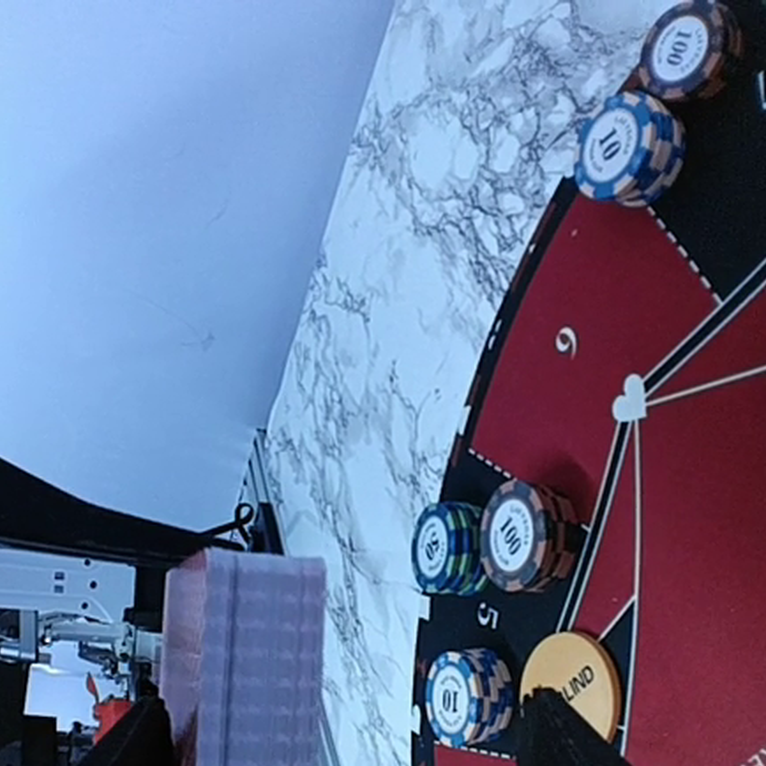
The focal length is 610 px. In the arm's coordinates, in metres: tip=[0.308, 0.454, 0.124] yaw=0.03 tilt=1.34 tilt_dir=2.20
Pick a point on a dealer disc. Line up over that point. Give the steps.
Dealer disc: at (570, 662)
Where the gripper would land: (725, 680)
Error right in the picture ≈ -0.058 m
Error up in the picture ≈ 0.015 m
Picture right, in the arm's axes = (cos(yaw), sin(yaw)) = (cos(0.03), sin(0.03)) = (1.000, 0.030)
Picture up, in the arm's axes = (-sin(yaw), cos(yaw)) = (-0.030, 1.000)
Move = error right · picture right + error up · picture up = -0.058 · (1.000, 0.030) + 0.015 · (-0.030, 1.000) = (-0.058, 0.013) m
Goal = tip + move = (0.308, 0.454) + (-0.058, 0.013) = (0.250, 0.467) m
Length of the move = √((-0.058)² + 0.013²) = 0.059 m
Lined up to begin with (within 0.02 m)? 0.059 ≥ 0.02, so no
